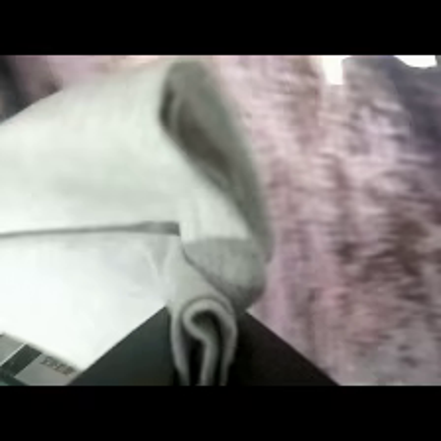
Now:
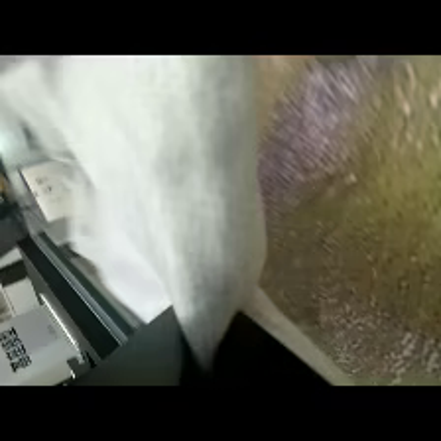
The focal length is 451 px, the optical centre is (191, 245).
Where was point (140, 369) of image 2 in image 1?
on the gripper
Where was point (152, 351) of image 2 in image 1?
on the gripper
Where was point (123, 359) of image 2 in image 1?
on the gripper
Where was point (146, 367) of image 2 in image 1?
on the gripper
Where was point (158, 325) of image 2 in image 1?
on the gripper
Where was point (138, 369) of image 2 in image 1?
on the gripper
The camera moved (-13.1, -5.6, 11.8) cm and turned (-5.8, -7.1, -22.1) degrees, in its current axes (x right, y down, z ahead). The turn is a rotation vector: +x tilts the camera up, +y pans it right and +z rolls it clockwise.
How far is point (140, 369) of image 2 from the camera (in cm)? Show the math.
Match in image 1: it moves with the camera, so can't triangulate
Depth ≈ 10.5 cm
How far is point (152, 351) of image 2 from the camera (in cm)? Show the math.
Match in image 1: it moves with the camera, so can't triangulate
Depth ≈ 11.4 cm
